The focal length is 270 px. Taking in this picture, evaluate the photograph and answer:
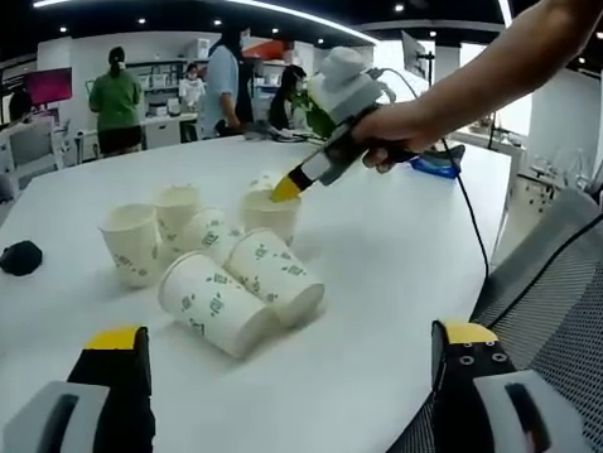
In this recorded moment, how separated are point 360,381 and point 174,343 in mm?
168

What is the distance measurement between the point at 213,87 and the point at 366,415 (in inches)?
76.41

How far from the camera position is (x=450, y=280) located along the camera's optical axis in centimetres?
31.1

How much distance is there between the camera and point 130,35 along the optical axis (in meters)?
3.248

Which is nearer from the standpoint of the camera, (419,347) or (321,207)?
(419,347)

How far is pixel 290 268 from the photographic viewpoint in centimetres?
23.9

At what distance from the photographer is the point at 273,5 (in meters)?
3.308

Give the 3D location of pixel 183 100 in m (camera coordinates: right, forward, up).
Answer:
(-1.884, 3.622, 1.993)

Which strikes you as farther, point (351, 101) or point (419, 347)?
point (351, 101)

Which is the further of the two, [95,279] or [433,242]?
[433,242]

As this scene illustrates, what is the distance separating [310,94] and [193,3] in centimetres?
502.2

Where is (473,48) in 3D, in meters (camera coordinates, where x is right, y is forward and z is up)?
(3.657, 3.720, 3.533)

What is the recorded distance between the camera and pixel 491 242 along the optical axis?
0.396 metres

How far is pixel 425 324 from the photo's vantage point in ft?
0.811

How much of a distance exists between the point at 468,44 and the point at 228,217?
6205 millimetres

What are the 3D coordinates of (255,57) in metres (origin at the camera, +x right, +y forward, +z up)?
(-0.735, 3.692, 2.755)

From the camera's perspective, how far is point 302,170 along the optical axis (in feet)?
0.985

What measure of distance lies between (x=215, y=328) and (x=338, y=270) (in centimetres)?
18.5

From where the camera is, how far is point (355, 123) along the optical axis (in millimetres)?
266

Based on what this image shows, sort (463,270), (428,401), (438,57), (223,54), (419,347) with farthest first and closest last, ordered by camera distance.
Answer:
(438,57)
(223,54)
(463,270)
(419,347)
(428,401)

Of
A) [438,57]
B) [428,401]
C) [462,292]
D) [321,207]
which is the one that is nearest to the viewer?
[428,401]

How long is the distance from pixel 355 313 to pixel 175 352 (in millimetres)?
181

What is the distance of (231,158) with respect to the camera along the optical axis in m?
0.844
